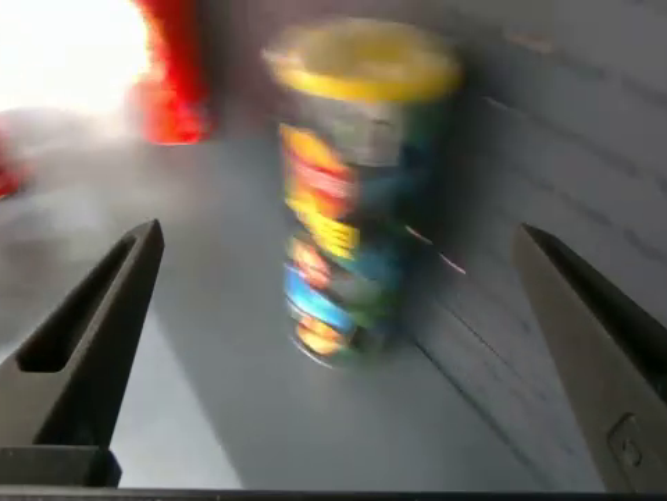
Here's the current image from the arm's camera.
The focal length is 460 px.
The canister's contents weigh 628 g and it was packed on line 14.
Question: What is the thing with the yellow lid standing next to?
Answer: A grey wall with horizontal lines

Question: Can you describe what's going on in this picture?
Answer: A blurry view between two dark gripper fingers shows a cylindrical container with a yellow lid and a colourful label. It stands on a grey surface beside a grey wall. Something red and a very bright patch of light are at the upper left.

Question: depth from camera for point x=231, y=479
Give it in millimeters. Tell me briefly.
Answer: That's 275 mm.

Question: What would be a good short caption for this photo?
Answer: Gripper approaching a colourful canister

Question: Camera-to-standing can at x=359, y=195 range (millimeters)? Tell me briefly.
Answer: 228 mm.

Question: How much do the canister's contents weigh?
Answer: 628 g

